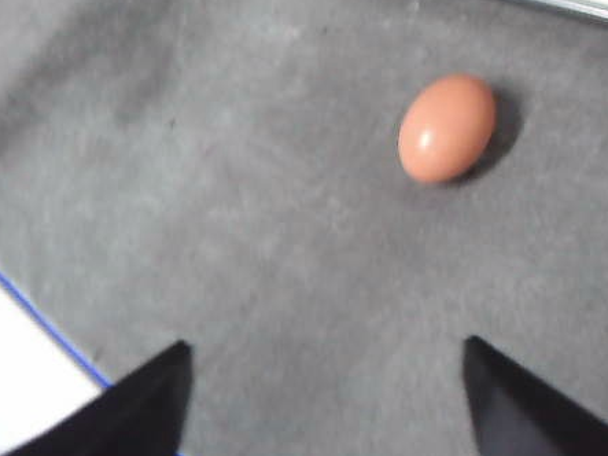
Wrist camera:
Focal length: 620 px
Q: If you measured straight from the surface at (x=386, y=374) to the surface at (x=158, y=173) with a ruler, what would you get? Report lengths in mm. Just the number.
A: 209
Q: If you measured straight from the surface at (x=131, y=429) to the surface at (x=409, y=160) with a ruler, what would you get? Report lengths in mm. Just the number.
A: 239
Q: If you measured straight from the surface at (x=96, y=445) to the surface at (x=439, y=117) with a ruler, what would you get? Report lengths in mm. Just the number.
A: 248
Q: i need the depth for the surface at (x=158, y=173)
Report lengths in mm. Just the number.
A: 417
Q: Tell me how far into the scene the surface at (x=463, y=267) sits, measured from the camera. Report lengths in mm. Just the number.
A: 305
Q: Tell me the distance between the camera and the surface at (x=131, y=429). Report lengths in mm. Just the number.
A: 93
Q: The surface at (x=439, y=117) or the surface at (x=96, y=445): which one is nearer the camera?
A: surface at (x=96, y=445)
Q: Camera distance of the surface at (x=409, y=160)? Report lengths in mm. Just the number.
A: 310
